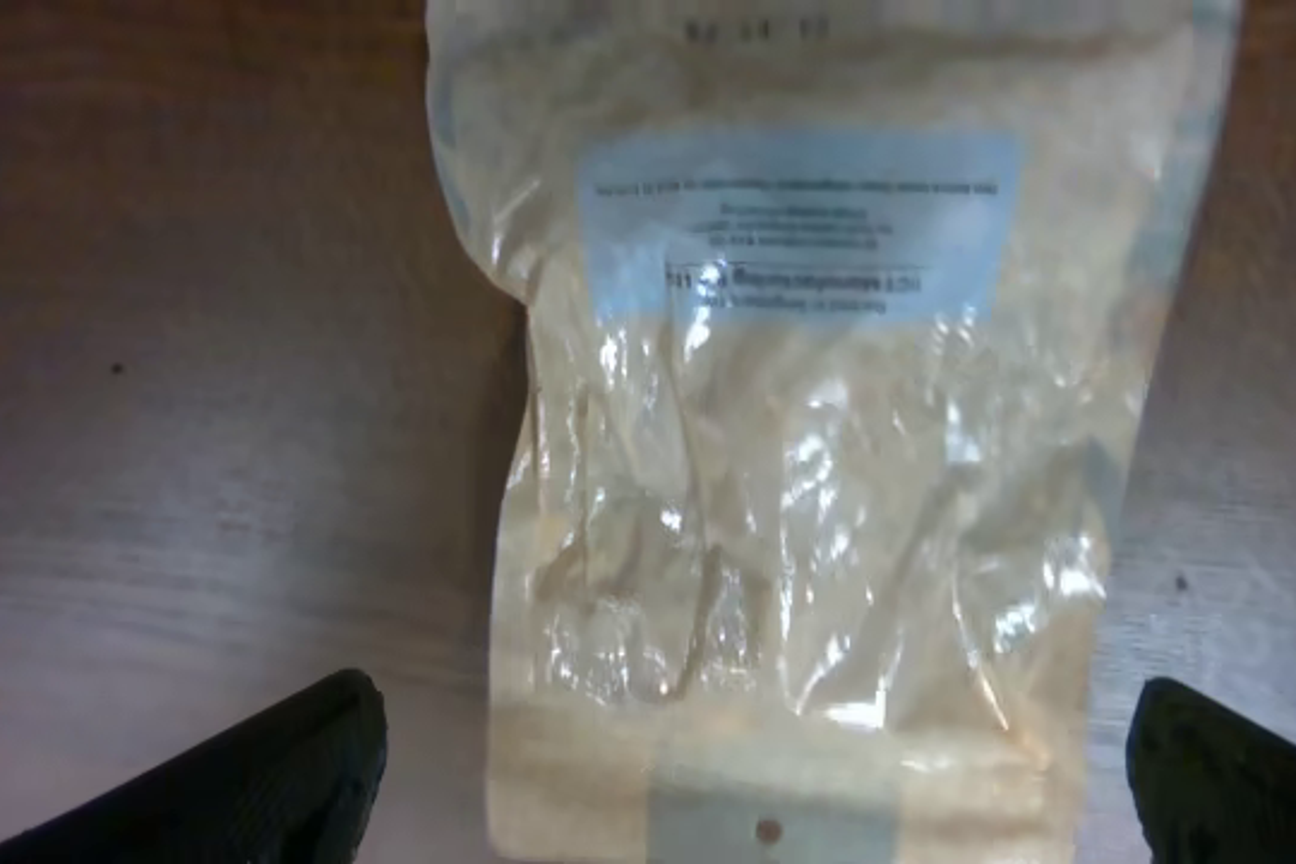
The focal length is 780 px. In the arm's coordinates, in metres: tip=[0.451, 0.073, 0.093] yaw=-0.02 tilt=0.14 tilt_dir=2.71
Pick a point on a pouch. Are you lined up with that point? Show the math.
Pouch: at (807, 459)
Where the gripper would land: (809, 435)
Offset right in the picture ≈ 0.000 m
Offset up in the picture ≈ -0.006 m
Picture right, in the arm's axes = (cos(yaw), sin(yaw)) = (cos(-0.02), sin(-0.02)) = (1.000, -0.020)
Picture up, in the arm's axes = (-sin(yaw), cos(yaw)) = (0.020, 1.000)
Move = offset right · picture right + offset up · picture up = 0.000 · (1.000, -0.020) + (-0.006) · (0.020, 1.000) = (0.000, -0.006) m
Target = tip + move = (0.451, 0.073) + (0.000, -0.006) = (0.451, 0.067) m
Length of the move = √(0.000² + (-0.006)²) = 0.006 m
Lined up (within 0.02 m)? 0.006 < 0.02, so yes
